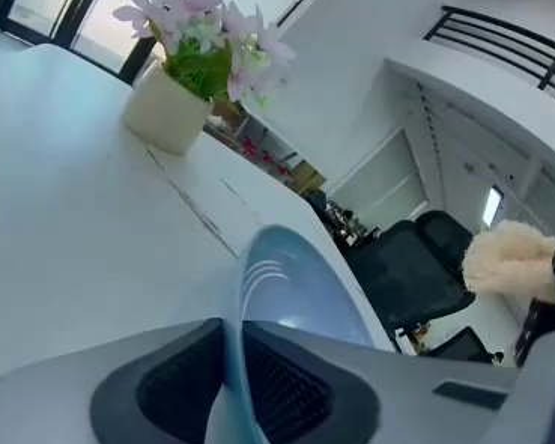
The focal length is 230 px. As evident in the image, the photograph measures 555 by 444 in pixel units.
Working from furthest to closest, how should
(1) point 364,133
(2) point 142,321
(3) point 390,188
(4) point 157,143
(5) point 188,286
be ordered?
(3) point 390,188 > (1) point 364,133 > (4) point 157,143 > (5) point 188,286 > (2) point 142,321

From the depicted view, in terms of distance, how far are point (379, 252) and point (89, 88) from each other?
3.720 ft

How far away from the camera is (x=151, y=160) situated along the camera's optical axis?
0.206 m

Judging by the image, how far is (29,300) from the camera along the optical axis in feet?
0.204

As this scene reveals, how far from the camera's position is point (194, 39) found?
6.29 inches

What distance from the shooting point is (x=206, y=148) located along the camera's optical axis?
35.6cm

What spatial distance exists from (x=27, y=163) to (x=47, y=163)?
1.5cm

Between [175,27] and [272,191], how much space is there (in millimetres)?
352

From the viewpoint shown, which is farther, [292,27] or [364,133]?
[364,133]

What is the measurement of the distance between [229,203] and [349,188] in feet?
12.587

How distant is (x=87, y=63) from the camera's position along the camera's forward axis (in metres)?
0.219

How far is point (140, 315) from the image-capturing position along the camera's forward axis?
0.108m

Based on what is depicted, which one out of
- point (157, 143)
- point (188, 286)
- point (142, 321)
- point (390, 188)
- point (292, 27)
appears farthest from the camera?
point (390, 188)

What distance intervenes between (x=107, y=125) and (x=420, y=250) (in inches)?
44.52

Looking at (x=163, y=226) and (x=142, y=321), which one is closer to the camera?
(x=142, y=321)

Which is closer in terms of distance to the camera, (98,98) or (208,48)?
(208,48)

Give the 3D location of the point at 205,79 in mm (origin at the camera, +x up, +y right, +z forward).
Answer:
(149, -69, 200)

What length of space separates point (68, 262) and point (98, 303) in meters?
0.028

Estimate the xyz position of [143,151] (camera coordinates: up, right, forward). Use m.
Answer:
(0.075, -0.139, 0.204)

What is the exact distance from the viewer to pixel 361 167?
11.733 ft

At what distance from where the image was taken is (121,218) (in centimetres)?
13.4

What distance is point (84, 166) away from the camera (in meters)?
0.130

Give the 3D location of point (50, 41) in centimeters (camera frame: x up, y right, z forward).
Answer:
(169.7, -200.2, 104.5)
